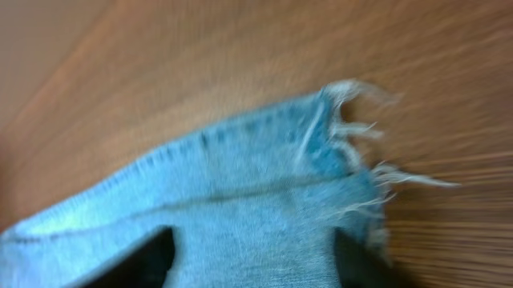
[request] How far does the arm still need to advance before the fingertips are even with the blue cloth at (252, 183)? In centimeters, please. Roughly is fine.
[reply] I'd say 7 cm.
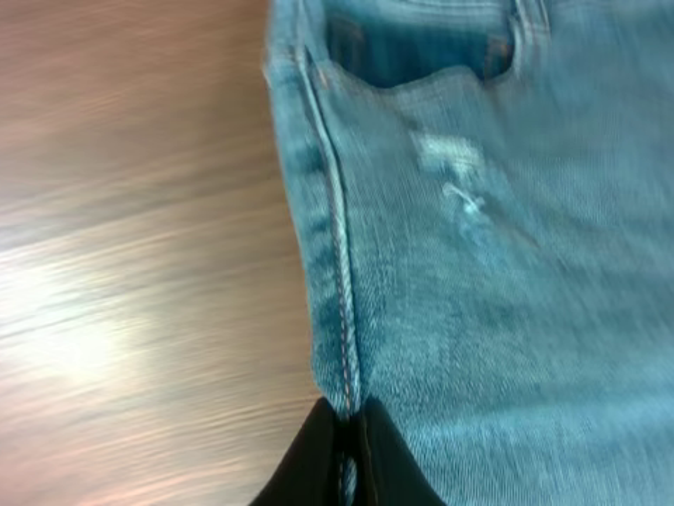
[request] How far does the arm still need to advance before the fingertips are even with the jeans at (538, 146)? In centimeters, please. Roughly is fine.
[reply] I'd say 15 cm.
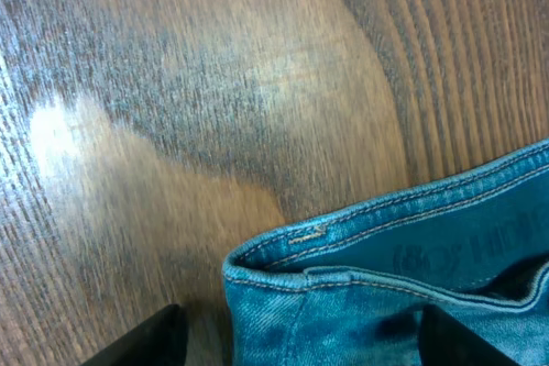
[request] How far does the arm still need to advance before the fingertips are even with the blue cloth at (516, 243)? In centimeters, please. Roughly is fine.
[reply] I'd say 3 cm.
